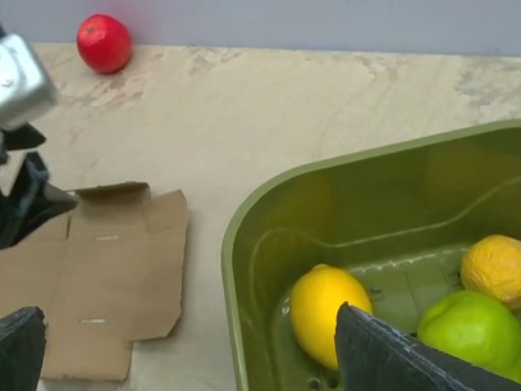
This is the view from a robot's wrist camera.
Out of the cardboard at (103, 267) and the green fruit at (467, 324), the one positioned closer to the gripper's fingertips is the green fruit.
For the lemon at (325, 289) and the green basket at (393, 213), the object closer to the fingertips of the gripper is the lemon.
